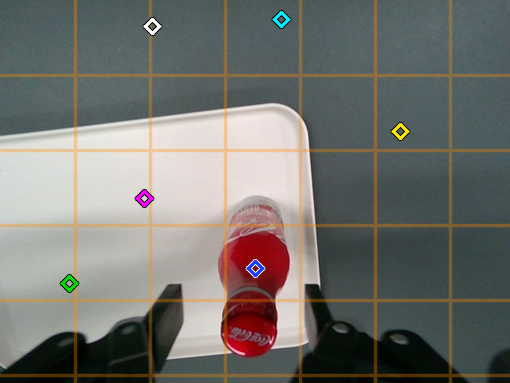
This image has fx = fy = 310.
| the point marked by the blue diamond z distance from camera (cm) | 20 |
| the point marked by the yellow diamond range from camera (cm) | 31 |
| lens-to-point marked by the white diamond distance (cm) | 29 |
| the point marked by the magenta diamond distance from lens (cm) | 32 |
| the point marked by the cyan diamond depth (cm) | 29 |
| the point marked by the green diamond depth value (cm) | 34 |
